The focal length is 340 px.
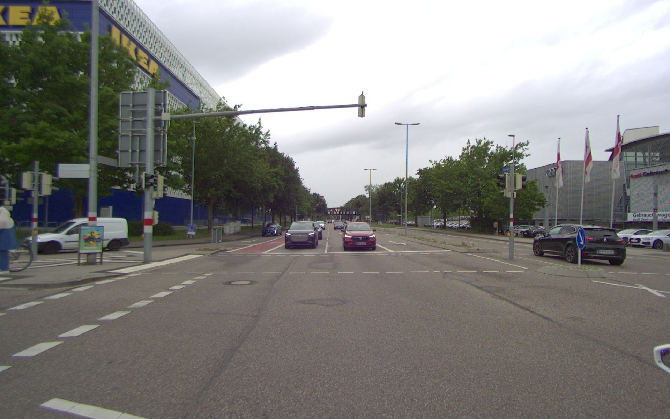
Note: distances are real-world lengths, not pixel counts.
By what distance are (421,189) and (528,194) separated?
25474 millimetres

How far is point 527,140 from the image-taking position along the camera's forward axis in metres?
44.2

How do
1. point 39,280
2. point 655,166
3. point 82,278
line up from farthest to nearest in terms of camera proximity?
point 655,166 → point 82,278 → point 39,280

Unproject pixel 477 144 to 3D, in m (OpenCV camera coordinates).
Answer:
(19.21, -8.84, 47.03)

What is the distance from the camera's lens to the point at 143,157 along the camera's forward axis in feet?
41.5

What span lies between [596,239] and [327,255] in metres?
9.59

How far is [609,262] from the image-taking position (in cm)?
1212

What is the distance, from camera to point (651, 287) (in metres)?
7.52

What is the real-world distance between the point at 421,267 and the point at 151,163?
34.9 feet

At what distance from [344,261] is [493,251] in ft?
22.7

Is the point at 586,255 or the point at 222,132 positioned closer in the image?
the point at 586,255

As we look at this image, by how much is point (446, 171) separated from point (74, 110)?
40923mm

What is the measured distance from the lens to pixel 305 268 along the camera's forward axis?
10.4 meters

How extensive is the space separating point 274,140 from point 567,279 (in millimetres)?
64855

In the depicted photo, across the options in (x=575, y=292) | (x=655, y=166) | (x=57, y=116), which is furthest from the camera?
(x=655, y=166)

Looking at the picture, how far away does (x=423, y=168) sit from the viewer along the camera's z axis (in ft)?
187

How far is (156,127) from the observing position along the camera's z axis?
42.8 ft

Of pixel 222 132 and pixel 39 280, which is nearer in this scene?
pixel 39 280

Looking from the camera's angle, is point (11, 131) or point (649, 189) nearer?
point (11, 131)

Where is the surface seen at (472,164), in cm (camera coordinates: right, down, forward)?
(1725, -580, 4386)

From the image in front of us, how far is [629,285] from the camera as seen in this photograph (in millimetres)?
7679

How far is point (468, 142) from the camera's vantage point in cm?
4687

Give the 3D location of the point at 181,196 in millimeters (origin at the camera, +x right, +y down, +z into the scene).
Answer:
(-28208, -2656, 62172)
